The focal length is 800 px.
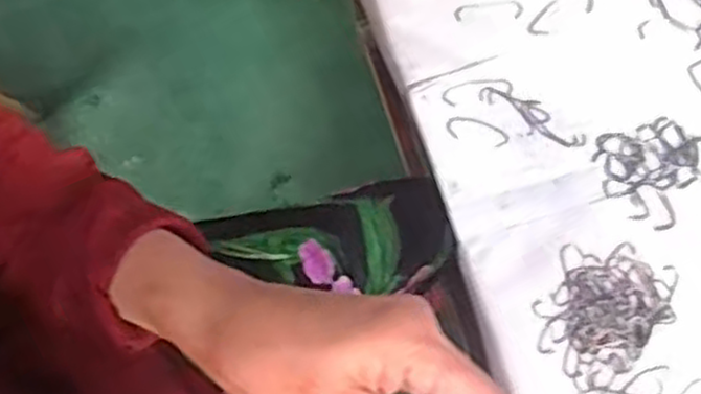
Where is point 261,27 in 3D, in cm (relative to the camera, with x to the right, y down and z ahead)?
(-14.7, -29.0, 136.0)

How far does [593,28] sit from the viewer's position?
0.473 metres

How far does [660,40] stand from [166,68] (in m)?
1.017

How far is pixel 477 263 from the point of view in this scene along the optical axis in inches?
17.94

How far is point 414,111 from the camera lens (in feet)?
1.571

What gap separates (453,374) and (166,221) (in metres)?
0.135

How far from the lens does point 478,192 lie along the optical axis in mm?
463

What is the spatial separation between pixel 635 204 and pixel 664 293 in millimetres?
53

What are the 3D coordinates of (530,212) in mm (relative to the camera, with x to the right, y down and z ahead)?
(107, 9, 457)

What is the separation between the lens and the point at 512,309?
44.7cm

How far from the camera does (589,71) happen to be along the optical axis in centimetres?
46.8

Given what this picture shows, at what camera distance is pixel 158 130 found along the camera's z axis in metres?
1.316

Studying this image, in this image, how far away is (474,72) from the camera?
0.475 m

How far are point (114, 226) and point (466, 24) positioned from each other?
10.11 inches

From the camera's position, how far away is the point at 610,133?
1.508 feet

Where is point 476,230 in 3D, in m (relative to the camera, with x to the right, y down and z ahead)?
(0.075, 0.019, 0.459)

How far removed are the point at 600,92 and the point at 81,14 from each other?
118.0 cm
